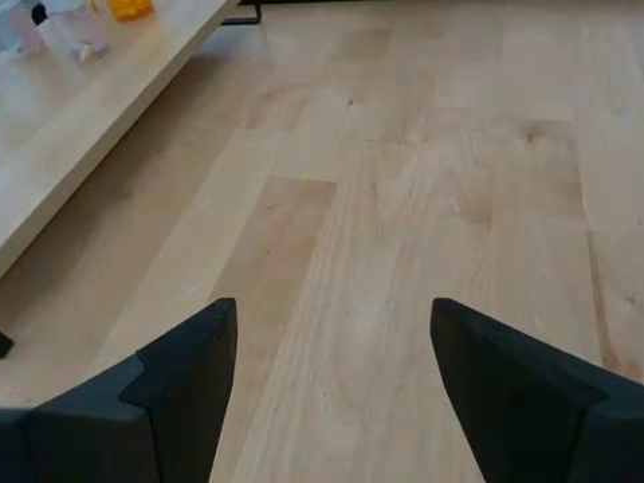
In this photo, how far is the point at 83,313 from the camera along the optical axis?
0.236 meters

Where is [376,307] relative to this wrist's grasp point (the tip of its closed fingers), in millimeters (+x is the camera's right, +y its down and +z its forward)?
(24, 13, 111)

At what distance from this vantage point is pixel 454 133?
30.3 centimetres

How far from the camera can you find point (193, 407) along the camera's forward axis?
0.075 m

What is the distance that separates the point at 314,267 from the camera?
240 mm

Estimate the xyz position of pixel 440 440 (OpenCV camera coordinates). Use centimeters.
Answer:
(4.7, 8.0, 17.7)

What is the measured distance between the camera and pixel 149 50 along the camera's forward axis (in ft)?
1.130

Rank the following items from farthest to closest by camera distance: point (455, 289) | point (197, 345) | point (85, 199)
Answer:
point (85, 199) > point (455, 289) > point (197, 345)

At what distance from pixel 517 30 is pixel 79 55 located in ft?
1.226

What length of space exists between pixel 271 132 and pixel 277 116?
0.020 meters

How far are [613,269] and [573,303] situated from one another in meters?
0.031

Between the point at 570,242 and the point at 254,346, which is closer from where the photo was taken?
the point at 254,346

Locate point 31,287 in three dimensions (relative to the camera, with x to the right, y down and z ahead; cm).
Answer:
(-17.7, 2.8, 25.1)

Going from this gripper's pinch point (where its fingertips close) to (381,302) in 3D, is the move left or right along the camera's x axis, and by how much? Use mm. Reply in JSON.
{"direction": "right", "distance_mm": 27}

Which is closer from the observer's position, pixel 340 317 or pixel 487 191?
pixel 340 317

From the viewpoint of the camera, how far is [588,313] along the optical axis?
8.16 inches

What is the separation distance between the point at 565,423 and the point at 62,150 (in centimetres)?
29.5

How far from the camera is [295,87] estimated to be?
1.205ft

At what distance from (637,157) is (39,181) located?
0.356 m

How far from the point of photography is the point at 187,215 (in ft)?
0.916

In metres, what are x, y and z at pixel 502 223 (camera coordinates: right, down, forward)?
(0.099, -0.010, 0.248)

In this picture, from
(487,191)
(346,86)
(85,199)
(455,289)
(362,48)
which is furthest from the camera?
(362,48)

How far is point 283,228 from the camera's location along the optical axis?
0.859 feet

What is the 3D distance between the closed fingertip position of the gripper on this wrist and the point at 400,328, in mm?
110

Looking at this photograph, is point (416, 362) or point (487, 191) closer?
point (416, 362)

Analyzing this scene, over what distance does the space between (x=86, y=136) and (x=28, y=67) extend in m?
0.149

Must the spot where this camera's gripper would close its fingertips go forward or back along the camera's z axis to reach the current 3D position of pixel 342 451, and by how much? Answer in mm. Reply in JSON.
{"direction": "forward", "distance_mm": 67}
